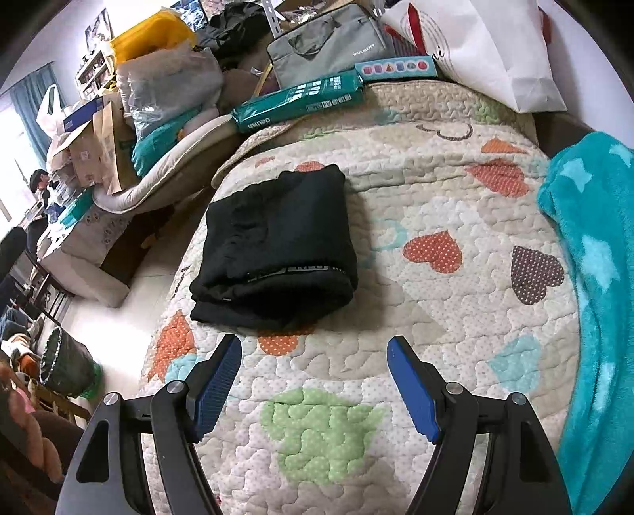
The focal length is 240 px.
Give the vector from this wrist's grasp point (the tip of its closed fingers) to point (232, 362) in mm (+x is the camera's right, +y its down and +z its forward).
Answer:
(-38, 5, -27)

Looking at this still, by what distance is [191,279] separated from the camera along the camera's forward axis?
0.306 m

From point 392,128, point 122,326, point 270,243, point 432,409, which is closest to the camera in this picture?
point 432,409

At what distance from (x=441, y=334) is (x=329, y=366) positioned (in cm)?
9.8

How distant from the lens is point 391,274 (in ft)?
0.759

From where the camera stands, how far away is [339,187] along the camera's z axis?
0.249 metres

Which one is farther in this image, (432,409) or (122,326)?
(122,326)

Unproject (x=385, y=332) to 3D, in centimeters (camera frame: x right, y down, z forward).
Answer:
(6.1, 5.1, 19.7)

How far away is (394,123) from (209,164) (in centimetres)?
45.9

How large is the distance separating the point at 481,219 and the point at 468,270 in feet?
0.261

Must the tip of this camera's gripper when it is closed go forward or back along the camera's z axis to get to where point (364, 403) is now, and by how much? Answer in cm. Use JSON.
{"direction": "forward", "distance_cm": 3.4}

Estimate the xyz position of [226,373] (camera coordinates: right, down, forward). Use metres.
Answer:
(-0.038, 0.044, 0.094)

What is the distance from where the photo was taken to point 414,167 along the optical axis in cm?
29.4

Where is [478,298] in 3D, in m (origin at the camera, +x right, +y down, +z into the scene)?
(0.153, 0.024, 0.187)

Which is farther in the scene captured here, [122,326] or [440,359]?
[122,326]

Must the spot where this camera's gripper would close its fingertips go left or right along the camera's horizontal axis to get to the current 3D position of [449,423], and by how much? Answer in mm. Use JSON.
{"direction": "right", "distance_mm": 40}

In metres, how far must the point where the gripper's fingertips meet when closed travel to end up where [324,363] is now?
0.075

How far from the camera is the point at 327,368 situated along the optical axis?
18.9 centimetres

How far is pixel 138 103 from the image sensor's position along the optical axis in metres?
0.464

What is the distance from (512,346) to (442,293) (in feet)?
0.279

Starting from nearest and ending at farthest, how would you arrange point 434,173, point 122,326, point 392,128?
1. point 434,173
2. point 392,128
3. point 122,326

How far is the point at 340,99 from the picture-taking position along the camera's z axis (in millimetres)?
427

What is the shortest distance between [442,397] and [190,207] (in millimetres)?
1457

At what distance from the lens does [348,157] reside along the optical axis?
37.7 cm

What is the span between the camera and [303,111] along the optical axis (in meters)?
0.461

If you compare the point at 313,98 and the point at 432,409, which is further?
the point at 313,98

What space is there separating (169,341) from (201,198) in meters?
1.252
